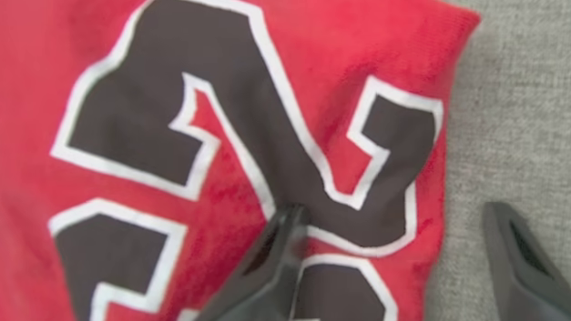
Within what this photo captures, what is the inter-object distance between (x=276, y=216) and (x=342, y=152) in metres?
0.020

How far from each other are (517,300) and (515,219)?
0.017m

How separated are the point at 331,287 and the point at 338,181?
0.072ft

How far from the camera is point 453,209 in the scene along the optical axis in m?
0.092

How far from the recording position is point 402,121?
0.283ft

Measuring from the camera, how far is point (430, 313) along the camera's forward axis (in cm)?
9.0

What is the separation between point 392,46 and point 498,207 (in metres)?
0.039

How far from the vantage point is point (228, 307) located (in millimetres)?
80

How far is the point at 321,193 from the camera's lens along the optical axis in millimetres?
97

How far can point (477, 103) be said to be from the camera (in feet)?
0.308

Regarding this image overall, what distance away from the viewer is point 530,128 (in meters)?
0.086

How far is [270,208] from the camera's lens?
0.330ft

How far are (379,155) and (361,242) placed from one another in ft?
0.065

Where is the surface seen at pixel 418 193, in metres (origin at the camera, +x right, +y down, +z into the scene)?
(0.028, 0.007, 0.093)

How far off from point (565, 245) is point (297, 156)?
57 mm

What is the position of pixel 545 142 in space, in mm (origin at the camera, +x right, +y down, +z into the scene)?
(53, -4, 84)

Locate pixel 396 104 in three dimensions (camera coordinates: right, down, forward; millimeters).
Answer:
(22, -11, 86)

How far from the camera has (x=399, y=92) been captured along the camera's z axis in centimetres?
8.5
